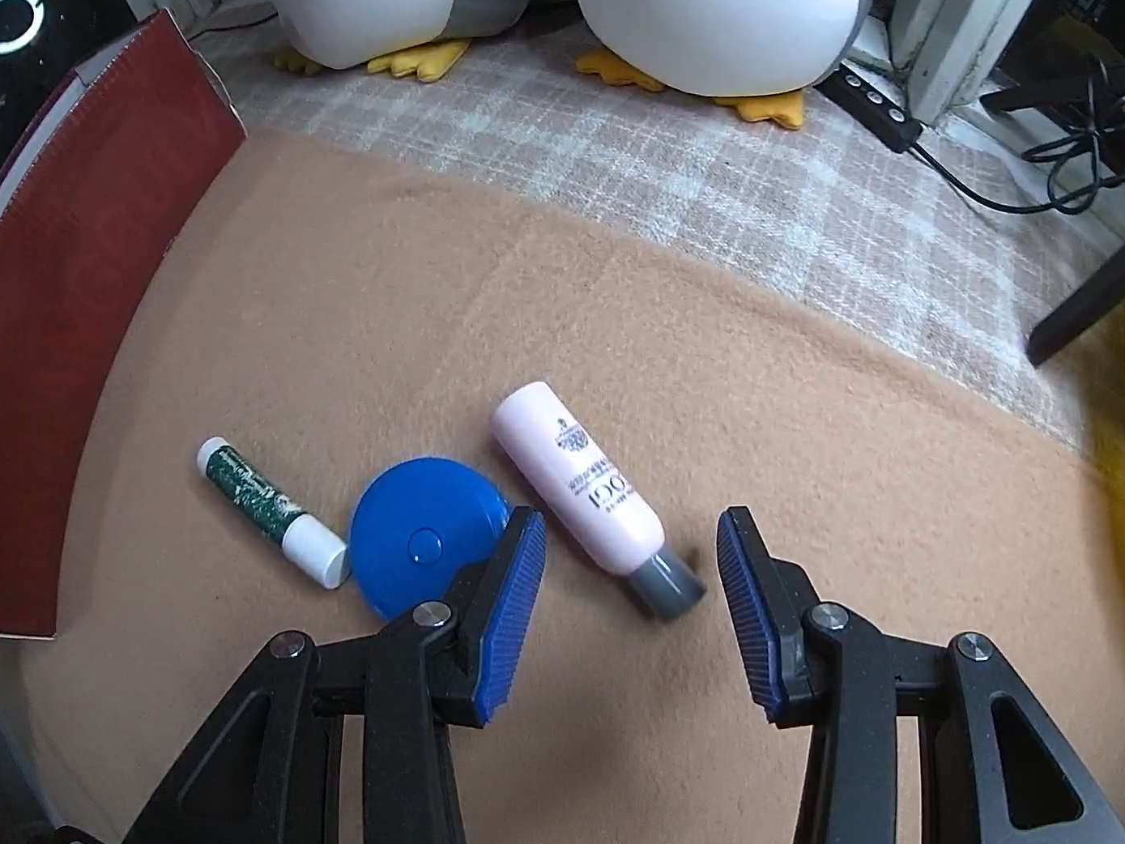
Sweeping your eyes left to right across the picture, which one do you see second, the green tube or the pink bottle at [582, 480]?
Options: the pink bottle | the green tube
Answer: the pink bottle
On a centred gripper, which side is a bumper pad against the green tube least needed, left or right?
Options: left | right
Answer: right
